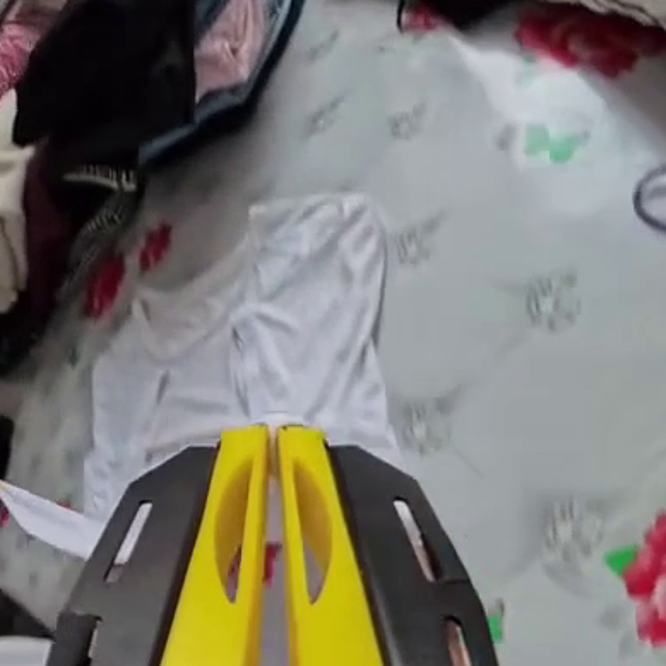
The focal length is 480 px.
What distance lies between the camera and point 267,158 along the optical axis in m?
0.524

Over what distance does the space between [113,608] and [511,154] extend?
36.2 cm

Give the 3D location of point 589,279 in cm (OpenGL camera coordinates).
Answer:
(15.2, 3.7, -27.0)

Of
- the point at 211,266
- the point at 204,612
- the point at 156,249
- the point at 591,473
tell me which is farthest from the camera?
the point at 156,249

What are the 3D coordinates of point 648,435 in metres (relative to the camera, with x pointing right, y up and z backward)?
(0.166, -0.044, -0.221)

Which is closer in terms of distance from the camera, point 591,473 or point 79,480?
point 591,473

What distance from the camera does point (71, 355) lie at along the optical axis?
0.719 meters

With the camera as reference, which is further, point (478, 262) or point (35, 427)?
point (35, 427)

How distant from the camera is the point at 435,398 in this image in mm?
303

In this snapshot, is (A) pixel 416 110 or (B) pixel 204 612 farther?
(A) pixel 416 110

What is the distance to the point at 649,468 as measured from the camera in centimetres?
21.5

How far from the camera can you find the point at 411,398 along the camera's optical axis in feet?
1.024

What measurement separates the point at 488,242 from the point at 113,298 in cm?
55.2

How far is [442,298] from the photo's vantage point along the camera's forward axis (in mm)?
326

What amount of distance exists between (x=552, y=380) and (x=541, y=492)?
0.205 feet

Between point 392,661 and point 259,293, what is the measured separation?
399 mm

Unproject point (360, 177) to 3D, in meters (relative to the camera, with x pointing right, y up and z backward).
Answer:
(0.026, 0.136, -0.418)

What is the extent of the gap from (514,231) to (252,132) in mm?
373

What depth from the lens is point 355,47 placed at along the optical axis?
49.9cm

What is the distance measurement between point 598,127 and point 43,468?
824 millimetres

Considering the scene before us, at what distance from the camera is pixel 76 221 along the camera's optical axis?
69.2 cm

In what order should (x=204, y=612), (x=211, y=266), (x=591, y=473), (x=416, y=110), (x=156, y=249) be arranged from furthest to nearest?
(x=156, y=249)
(x=211, y=266)
(x=416, y=110)
(x=591, y=473)
(x=204, y=612)

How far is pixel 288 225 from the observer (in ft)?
1.465
